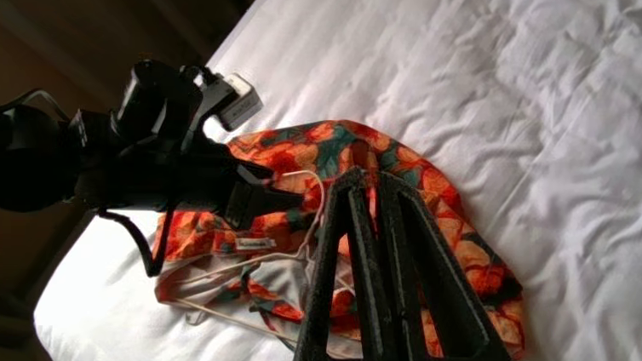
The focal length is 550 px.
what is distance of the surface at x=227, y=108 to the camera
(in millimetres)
490

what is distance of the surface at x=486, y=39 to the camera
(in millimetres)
805

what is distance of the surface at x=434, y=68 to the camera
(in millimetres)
814

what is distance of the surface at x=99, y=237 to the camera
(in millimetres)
918

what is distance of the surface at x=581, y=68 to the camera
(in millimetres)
733

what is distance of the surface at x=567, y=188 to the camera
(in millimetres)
669

